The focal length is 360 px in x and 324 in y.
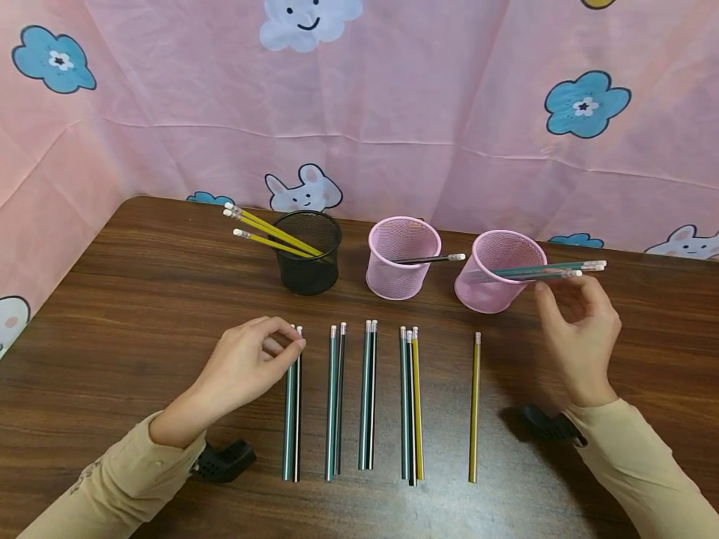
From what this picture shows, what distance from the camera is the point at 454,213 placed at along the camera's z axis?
21.88 inches

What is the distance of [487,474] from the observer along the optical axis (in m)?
0.378

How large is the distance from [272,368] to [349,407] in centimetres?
12.6

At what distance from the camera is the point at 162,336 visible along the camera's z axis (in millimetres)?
451

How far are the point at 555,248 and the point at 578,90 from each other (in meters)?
0.285

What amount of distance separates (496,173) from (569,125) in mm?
97

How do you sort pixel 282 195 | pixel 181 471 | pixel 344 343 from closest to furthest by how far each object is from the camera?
pixel 181 471 → pixel 344 343 → pixel 282 195

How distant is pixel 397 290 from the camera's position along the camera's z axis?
0.488 m

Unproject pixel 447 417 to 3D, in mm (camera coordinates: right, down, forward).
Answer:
(101, 189, 414)

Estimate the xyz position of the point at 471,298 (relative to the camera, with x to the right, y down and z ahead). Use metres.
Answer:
(0.158, 0.045, 0.506)

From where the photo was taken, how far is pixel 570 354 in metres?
0.335

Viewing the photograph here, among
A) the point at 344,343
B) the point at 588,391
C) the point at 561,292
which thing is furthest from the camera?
the point at 344,343

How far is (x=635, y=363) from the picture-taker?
17.92 inches

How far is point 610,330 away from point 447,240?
1.007 ft

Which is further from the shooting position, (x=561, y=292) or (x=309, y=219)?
(x=309, y=219)

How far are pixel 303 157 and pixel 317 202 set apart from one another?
0.315ft

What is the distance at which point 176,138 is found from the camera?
503 millimetres

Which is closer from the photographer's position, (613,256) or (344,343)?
(344,343)

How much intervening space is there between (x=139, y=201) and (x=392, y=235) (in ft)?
1.457

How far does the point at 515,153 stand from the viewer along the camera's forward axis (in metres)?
0.452

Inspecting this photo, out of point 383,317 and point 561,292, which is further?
point 383,317

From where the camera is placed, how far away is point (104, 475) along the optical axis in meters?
0.271

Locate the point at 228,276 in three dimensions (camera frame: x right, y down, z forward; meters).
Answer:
(-0.188, 0.011, 0.516)
